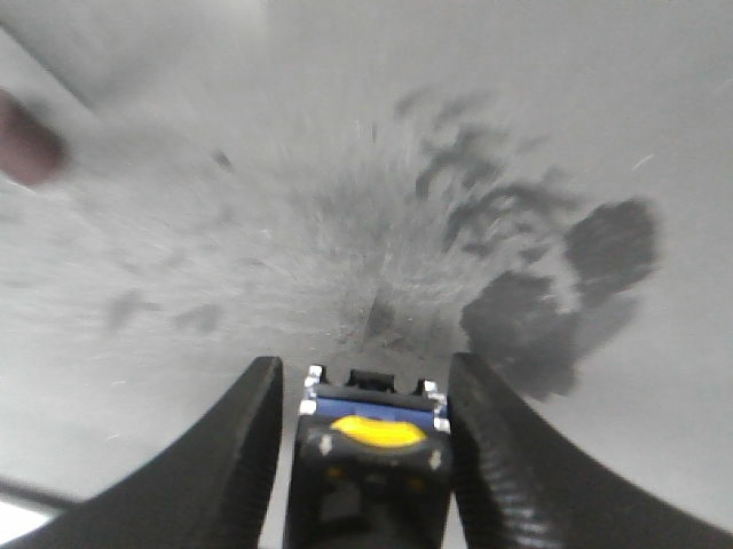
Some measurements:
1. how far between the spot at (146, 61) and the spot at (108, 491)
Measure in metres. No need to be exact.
0.28 metres.
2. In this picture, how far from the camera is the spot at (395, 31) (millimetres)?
299 millimetres.
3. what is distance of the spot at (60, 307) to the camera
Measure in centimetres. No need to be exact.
26 centimetres.
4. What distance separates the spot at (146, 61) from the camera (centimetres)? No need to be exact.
30 centimetres.
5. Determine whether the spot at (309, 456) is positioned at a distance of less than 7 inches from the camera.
Yes.
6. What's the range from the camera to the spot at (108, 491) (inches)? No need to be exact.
3 inches.
